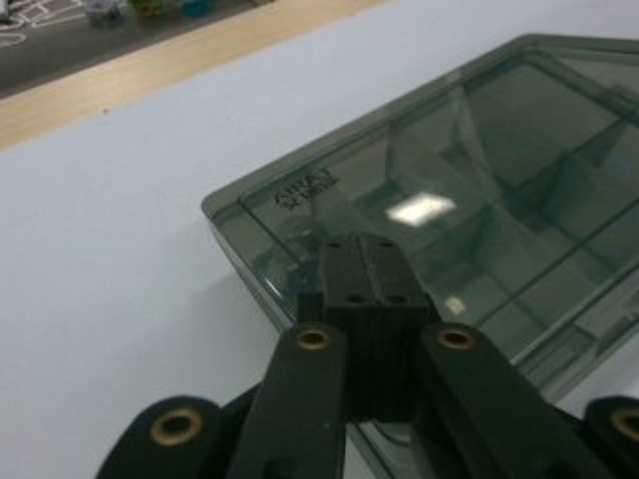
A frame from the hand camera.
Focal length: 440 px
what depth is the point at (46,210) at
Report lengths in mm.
Approx. 250 millimetres

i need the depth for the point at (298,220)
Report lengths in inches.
Approx. 7.4 inches

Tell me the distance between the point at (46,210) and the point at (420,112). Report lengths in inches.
Approx. 8.5 inches

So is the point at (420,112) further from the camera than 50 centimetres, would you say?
Nope

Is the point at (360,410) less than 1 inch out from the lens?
Nope

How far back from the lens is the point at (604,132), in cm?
Approx. 20.7 centimetres

